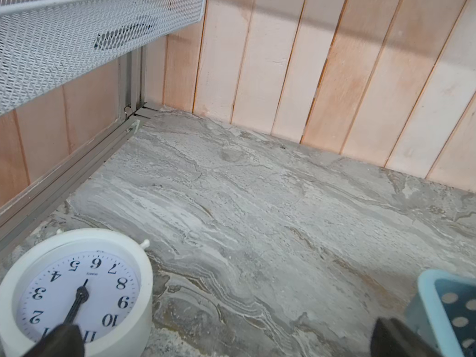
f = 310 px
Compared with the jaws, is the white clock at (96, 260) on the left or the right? Left.
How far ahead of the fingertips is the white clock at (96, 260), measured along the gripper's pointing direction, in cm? 9.5 cm.
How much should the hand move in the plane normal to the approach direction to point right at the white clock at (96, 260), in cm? 9.0 cm to the left and 6.7 cm down.
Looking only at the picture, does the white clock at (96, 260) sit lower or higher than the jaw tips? Higher.
